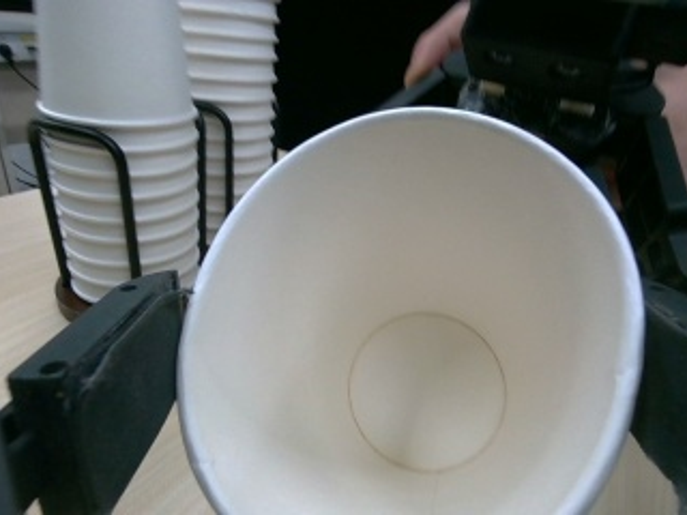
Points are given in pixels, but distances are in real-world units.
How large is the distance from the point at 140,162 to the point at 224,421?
8.52 inches

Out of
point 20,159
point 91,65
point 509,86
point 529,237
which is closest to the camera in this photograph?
point 529,237

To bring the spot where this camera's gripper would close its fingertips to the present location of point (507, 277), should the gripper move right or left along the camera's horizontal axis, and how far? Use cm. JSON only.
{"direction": "right", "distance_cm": 2.4}

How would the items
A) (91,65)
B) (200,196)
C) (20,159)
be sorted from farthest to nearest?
(20,159)
(200,196)
(91,65)

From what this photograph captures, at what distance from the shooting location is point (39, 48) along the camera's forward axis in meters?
0.247

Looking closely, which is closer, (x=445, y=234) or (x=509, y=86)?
(x=445, y=234)

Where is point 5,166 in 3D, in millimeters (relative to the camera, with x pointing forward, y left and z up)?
(1516, 1104, 298)

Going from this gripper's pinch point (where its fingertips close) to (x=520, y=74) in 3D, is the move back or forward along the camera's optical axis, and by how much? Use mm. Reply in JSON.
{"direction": "forward", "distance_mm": 35}

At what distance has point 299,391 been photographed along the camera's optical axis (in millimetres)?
105

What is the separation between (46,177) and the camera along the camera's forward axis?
0.278 meters

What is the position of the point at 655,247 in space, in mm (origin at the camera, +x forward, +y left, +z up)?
(128, -87, 3)

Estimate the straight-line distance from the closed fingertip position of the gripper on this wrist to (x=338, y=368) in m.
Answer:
0.024

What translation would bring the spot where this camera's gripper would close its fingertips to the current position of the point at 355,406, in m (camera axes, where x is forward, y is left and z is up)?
(0.007, 0.007, -0.031)

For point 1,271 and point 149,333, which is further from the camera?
point 1,271

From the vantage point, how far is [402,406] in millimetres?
121

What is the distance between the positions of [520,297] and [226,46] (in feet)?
0.932

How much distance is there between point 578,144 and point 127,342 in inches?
5.19

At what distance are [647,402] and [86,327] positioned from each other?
0.088 m

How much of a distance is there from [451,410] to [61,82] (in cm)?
25.3

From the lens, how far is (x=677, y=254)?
0.128 m

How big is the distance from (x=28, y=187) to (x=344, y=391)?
187.0 centimetres

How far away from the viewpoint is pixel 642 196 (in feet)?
0.446

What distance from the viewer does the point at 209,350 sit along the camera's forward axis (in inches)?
3.42

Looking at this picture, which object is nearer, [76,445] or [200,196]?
[76,445]

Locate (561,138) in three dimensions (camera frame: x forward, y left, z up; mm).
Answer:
(141, -66, 36)

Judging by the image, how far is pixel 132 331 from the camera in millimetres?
72

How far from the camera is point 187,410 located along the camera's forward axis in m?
0.080
